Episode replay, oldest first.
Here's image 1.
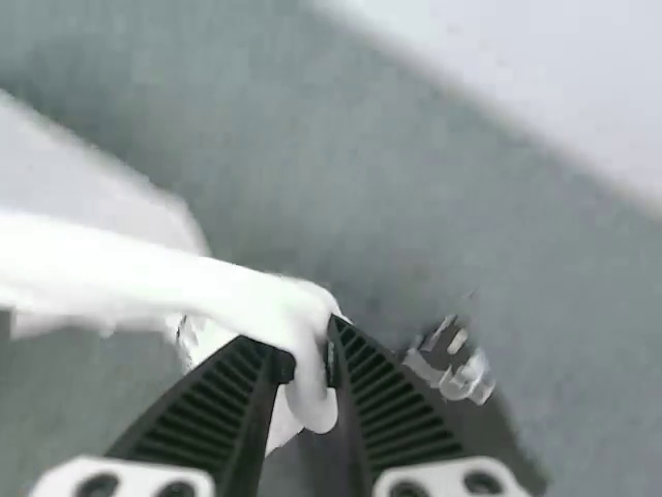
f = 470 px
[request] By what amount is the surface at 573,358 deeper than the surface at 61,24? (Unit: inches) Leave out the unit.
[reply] 4.1
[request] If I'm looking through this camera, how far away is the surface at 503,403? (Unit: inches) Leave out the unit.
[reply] 16.6
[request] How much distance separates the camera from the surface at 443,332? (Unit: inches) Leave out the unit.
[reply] 16.1
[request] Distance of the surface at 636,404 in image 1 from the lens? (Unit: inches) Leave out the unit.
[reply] 19.0
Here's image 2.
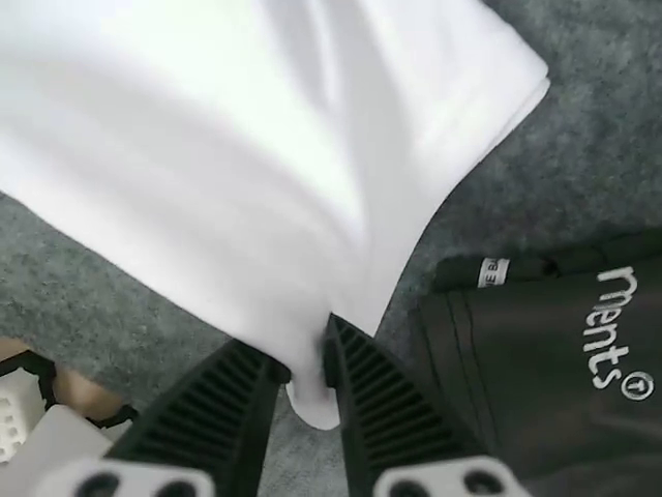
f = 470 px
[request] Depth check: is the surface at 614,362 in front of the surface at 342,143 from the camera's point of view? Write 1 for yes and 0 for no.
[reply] 0
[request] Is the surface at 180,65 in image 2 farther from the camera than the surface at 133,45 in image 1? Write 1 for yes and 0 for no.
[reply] 0
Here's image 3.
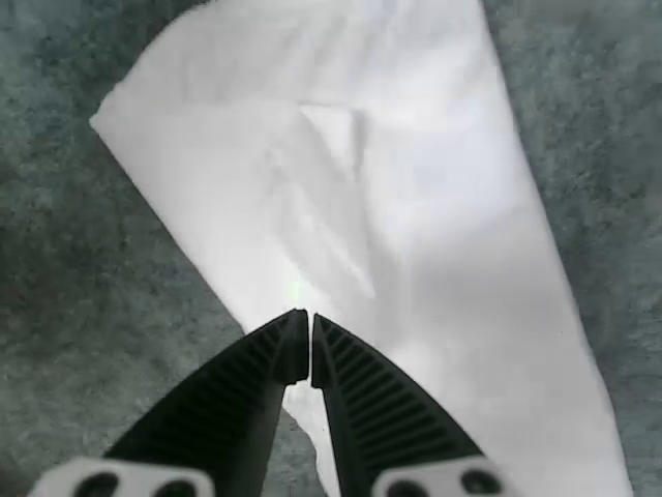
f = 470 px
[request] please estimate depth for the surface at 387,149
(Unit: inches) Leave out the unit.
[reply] 6.9
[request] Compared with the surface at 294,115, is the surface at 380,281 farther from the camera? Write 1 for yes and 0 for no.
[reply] 1
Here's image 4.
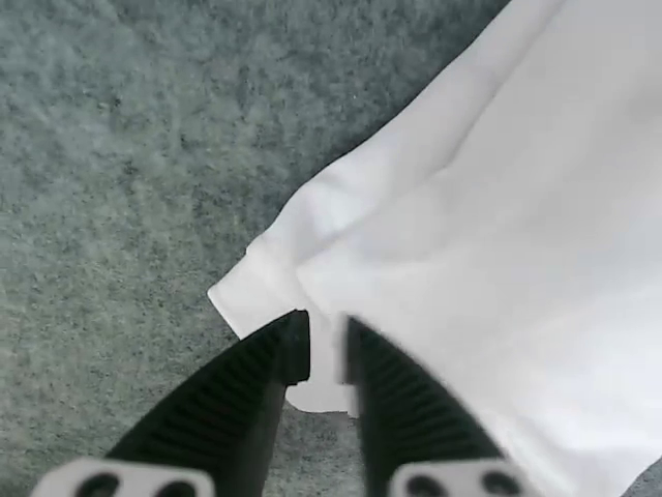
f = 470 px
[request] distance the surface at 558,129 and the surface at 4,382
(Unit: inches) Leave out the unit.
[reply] 10.7
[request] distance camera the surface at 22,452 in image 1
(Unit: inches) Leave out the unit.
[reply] 11.0
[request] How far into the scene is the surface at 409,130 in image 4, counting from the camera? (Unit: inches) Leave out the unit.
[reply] 6.2
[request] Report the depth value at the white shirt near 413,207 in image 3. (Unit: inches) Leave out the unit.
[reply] 7.3
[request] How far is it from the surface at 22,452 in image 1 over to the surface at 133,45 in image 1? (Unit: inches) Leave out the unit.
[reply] 12.2
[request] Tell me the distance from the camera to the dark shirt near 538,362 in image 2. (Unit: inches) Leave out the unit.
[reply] 7.6
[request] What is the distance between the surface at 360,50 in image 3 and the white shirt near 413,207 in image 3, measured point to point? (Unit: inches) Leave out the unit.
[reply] 2.4
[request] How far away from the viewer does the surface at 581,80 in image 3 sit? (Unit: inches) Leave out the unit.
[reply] 6.7
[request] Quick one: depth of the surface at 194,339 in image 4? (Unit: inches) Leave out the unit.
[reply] 8.3
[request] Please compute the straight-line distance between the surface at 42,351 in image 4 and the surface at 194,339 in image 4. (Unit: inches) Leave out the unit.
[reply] 3.0
